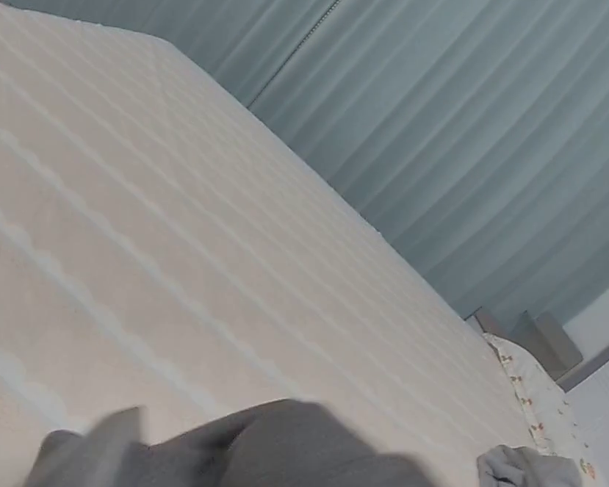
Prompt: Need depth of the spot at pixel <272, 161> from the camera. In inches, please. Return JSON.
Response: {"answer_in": 33.6}

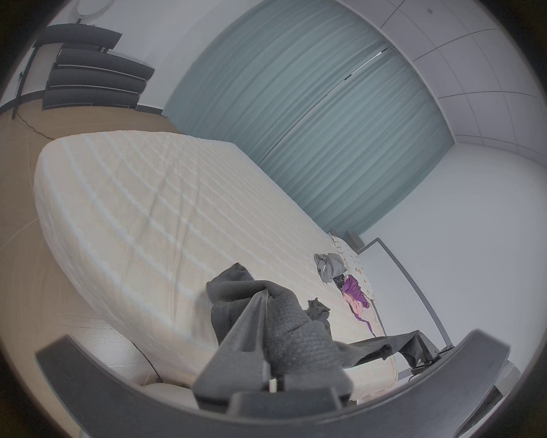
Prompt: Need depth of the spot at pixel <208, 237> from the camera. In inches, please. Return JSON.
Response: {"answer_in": 15.5}

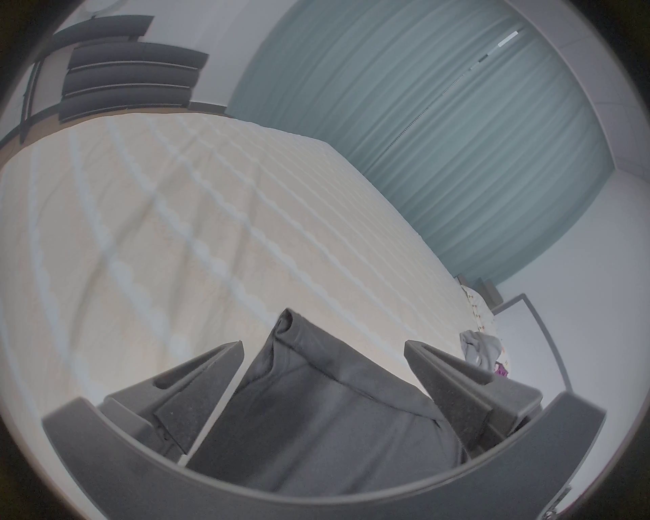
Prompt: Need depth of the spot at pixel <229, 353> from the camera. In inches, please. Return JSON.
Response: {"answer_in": 3.1}

